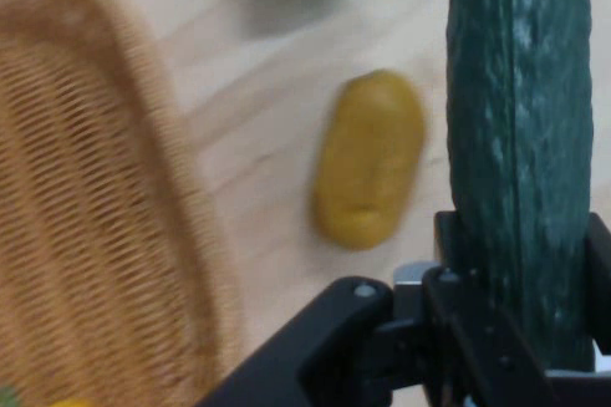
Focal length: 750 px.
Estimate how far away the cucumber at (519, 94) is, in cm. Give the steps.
Real size ≈ 3.0 cm
Edge pixels: (448, 94), (590, 94)
Size in pixels = 590 - 448 = 142 px
Distance = focal length · real size / size in pixels = 750 · 3.0 / 142 = 15.8 cm
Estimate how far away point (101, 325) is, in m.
0.410
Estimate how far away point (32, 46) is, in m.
0.437
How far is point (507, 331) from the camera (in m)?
0.112
